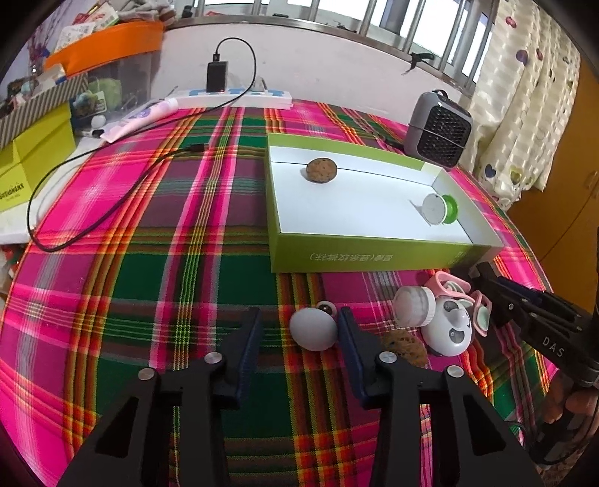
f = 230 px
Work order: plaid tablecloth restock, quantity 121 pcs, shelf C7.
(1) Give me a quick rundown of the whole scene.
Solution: A table with a bright plaid cloth holds a shallow green and white box with a few small items in and around it. Black gripper jaws reach in from the bottom, and another black arm marked DAS is on the right with a hand near it. Behind are a power strip, storage bins, a barred window and a patterned curtain.
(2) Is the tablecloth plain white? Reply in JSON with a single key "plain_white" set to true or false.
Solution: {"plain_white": false}
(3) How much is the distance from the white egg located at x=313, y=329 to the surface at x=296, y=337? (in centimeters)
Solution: Roughly 1.1 centimetres.
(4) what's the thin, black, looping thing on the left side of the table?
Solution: A black cable
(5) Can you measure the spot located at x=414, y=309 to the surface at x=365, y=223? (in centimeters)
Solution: approx 9.5 centimetres
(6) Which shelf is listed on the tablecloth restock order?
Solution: The order lists shelf C7.
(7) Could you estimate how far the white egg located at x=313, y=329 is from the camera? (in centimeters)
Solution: That's 10.9 centimetres.
